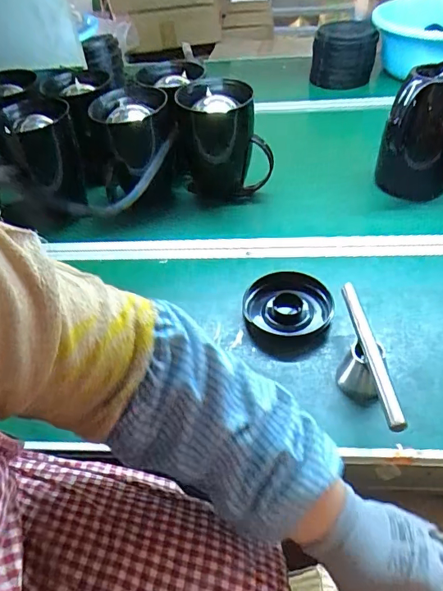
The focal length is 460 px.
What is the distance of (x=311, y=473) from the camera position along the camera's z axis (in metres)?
0.345

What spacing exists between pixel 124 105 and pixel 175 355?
0.584 meters

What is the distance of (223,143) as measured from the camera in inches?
32.15

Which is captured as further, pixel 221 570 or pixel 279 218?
pixel 279 218

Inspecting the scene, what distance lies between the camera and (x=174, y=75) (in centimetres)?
83.8

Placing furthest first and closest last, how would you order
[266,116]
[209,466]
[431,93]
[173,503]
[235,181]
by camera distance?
[266,116] → [235,181] → [431,93] → [173,503] → [209,466]

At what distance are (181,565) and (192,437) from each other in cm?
10.2

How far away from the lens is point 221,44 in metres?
1.804

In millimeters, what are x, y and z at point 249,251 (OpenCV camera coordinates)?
(46, -72, 749)

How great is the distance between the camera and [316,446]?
0.360 metres

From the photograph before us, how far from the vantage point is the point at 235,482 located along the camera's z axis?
348mm

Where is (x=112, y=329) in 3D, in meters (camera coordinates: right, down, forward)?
(-0.075, 0.023, 0.315)

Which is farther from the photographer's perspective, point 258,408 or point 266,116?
point 266,116

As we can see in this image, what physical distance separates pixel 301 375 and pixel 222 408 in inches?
10.18

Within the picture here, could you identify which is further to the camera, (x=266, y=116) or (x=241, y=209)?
(x=266, y=116)

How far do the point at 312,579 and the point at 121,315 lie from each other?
342 millimetres

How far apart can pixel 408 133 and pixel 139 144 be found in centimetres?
46.3

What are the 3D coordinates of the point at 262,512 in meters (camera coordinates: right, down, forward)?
(0.031, 0.161, 0.341)

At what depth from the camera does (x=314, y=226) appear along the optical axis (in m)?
0.879

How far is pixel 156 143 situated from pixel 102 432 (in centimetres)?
57.6

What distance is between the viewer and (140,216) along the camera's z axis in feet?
3.072

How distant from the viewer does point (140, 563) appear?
35.0cm

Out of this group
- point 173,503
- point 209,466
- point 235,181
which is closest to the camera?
point 209,466
